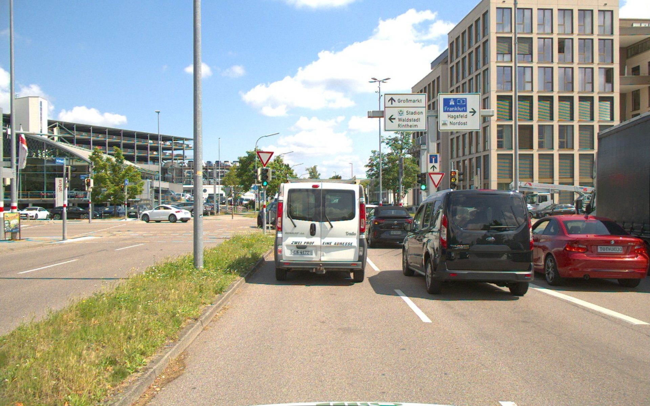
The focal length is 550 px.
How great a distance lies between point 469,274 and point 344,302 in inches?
84.2

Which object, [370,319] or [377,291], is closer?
[370,319]

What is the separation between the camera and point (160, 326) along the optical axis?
6.13m

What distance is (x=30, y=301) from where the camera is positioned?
8926 mm

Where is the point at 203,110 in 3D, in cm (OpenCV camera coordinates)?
(-256, -172, 1099)

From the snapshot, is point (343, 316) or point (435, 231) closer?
point (343, 316)

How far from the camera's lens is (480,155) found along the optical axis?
2852 inches

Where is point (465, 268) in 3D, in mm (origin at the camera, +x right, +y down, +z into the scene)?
(2264, 1089, 9143)

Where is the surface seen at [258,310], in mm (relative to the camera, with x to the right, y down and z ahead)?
(-1077, 1567, 8137)

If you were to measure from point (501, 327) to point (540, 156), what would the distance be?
67.6 m

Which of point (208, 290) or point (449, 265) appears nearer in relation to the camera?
point (208, 290)

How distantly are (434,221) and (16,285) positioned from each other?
8317 millimetres

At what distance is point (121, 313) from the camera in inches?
270

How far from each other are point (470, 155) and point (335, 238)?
225 ft

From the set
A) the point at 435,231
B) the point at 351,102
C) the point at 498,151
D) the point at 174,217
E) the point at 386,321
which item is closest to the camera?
the point at 386,321

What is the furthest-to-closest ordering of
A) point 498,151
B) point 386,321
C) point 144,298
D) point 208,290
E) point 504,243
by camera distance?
1. point 498,151
2. point 504,243
3. point 208,290
4. point 144,298
5. point 386,321

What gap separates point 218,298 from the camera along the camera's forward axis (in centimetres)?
784

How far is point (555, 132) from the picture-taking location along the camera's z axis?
69.6 meters

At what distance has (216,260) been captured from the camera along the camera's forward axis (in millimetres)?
12191

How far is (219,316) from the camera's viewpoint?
24.6 feet

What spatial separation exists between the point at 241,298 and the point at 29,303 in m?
3.32

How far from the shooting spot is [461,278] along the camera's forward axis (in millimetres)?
9035

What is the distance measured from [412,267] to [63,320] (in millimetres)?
7644
